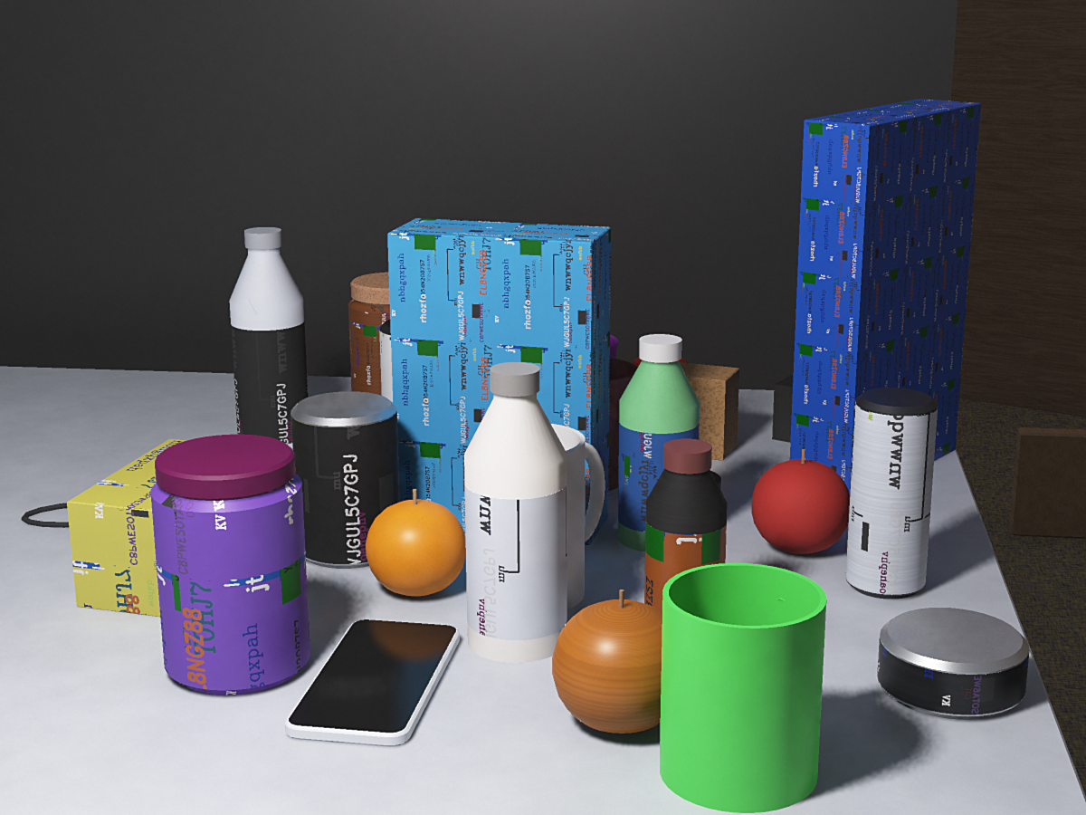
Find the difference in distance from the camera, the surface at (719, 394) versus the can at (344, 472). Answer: 23.1 centimetres.
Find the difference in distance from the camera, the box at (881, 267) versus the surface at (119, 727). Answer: 30.4 centimetres.
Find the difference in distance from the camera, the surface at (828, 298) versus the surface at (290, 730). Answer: 31.8 centimetres.
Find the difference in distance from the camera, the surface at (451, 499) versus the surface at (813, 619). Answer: 38.6 centimetres.
